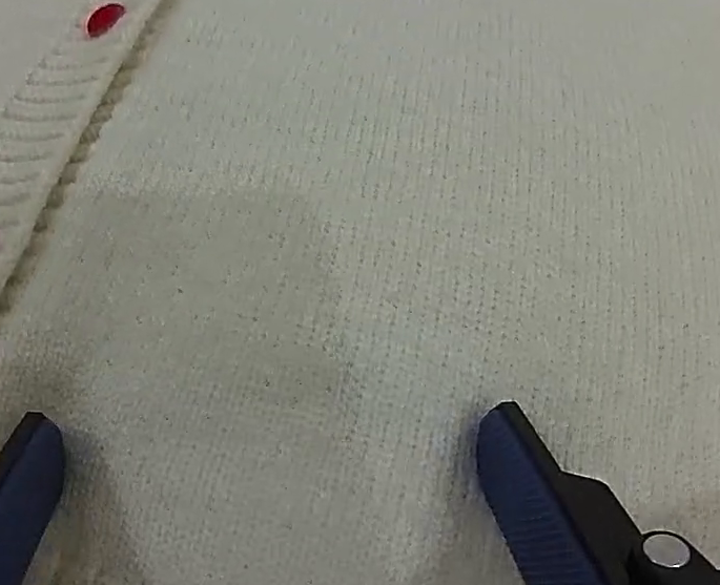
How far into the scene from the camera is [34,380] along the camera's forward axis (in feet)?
0.359

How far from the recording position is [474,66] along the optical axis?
0.159 meters

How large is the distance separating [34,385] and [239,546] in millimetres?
48

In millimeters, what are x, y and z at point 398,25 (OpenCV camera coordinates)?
(12, -72, 167)

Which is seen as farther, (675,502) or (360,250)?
(360,250)

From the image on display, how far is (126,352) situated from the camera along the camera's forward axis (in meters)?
0.114

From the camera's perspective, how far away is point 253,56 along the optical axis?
158mm

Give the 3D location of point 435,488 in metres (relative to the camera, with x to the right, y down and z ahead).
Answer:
(0.013, 0.033, 0.105)

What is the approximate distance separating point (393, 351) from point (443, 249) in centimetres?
2.5

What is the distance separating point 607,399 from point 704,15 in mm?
150

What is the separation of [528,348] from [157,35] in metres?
0.126

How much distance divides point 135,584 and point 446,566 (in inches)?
1.97

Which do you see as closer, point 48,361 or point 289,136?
point 48,361

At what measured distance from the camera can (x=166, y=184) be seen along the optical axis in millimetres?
134

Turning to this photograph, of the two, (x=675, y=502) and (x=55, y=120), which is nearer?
(x=675, y=502)

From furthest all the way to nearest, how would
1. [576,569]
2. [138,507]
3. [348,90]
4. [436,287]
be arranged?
[348,90], [436,287], [138,507], [576,569]

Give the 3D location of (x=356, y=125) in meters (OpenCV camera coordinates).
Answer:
(0.000, -0.038, 0.146)

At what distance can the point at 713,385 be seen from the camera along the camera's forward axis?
0.119 m

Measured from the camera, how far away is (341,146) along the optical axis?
0.142 metres

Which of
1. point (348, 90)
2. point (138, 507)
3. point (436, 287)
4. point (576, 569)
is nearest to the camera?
point (576, 569)

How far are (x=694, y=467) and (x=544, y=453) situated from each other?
38 mm

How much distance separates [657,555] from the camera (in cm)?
7.6

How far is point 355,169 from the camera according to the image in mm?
139
